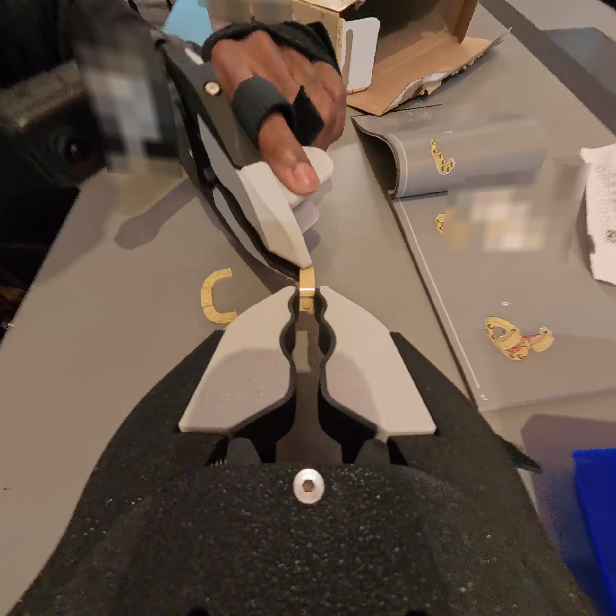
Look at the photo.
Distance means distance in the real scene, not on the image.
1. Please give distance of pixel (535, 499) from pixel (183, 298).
Best guess: 25.3 cm.
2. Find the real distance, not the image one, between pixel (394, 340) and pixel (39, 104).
Looks like 19.9 cm.
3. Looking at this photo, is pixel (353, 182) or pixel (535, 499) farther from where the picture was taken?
Pixel (353, 182) is farther.
